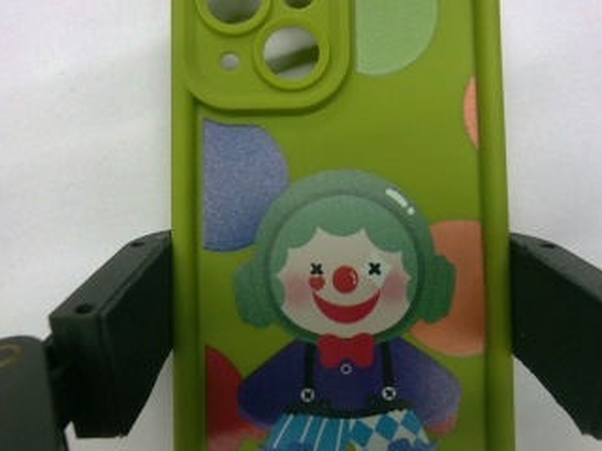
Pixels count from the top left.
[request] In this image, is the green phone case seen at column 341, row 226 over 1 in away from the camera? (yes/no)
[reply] Yes.
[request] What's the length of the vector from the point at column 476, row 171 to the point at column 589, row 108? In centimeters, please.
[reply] 5.5 cm.
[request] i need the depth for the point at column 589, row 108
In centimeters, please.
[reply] 11.0 cm.
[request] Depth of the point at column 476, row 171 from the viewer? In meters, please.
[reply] 0.082 m.
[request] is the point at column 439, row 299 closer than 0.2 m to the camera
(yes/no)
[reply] Yes.
